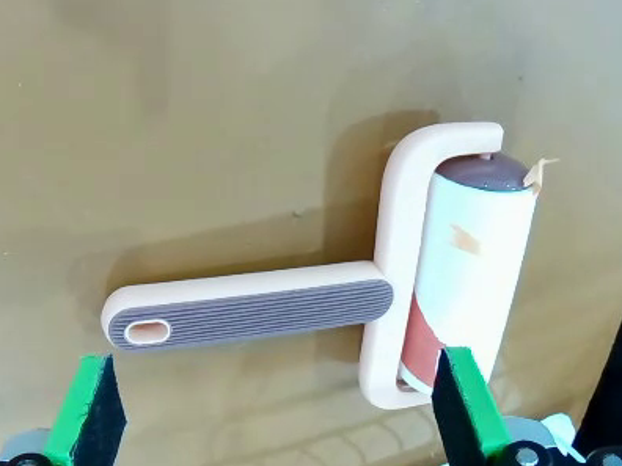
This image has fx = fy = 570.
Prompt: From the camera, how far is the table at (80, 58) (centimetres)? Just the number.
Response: 16.0

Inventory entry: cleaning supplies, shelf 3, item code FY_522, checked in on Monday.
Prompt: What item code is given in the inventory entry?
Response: The item code is FY_522.

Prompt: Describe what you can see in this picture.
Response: A pale pink lint roller with a grey ribbed grip lies on a brownish surface, with the tips of a gripper's two fingers at the bottom of the view.

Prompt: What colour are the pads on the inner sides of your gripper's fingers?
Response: Bright green and black

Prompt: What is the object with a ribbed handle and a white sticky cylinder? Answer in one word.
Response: Roller

